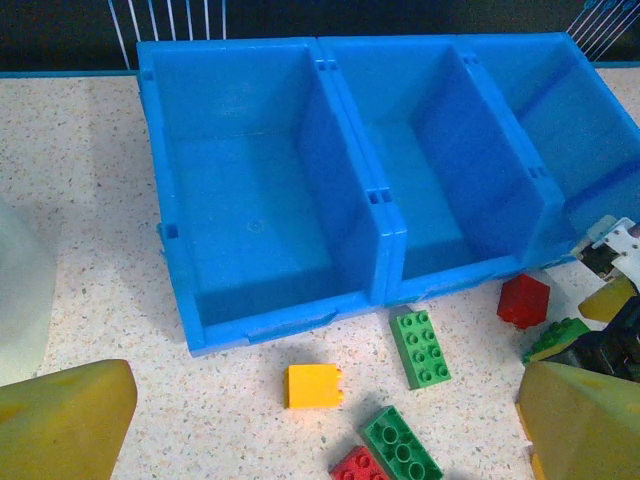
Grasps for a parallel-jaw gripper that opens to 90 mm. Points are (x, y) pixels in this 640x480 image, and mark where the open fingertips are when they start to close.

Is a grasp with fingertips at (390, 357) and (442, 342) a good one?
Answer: Yes

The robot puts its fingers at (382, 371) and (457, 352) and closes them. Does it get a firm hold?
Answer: Yes

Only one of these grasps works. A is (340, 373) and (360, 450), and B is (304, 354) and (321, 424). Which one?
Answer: B

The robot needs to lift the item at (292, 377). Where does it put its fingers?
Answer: [[310, 355], [311, 423]]

